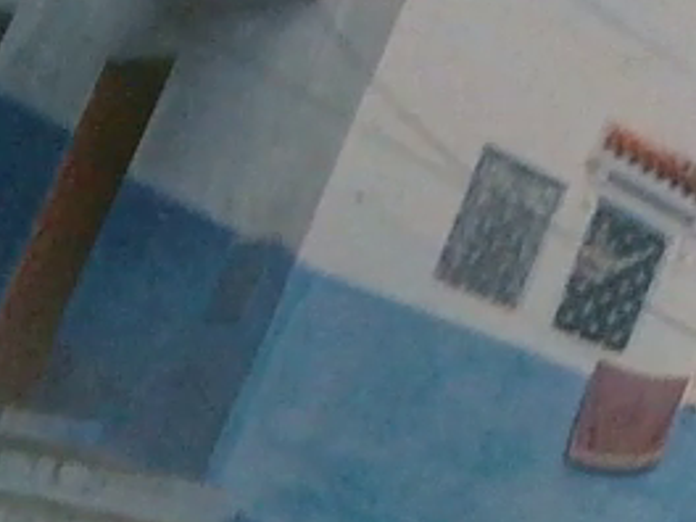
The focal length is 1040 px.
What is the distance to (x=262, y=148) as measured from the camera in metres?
0.13

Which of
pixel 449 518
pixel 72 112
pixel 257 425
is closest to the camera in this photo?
pixel 72 112

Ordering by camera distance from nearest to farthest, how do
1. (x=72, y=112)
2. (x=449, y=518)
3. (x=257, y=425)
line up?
1. (x=72, y=112)
2. (x=257, y=425)
3. (x=449, y=518)

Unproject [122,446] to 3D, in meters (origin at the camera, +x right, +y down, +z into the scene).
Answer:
(-0.029, 0.024, 0.134)

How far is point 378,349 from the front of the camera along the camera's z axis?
14.7 centimetres

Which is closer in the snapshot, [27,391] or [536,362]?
[27,391]

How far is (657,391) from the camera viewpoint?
6.95 inches

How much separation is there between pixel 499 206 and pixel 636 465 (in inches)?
2.34

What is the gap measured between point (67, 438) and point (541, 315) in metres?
0.07

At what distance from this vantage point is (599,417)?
0.564 ft

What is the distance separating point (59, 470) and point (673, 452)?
106 millimetres

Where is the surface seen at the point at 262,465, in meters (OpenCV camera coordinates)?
(-0.012, 0.028, 0.145)

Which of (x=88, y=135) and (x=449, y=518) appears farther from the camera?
(x=449, y=518)

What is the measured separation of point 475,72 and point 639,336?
0.06 metres

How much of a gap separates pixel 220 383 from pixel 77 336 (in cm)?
2.1

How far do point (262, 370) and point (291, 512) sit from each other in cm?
2.3

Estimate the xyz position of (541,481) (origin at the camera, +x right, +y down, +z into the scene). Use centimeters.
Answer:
(3.1, 3.5, 17.1)

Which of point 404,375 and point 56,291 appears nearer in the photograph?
point 56,291

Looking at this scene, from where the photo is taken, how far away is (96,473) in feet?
0.44

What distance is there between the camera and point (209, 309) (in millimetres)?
133

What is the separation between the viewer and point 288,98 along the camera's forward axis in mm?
128

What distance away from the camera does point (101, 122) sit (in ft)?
0.39

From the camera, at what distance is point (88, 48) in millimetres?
115
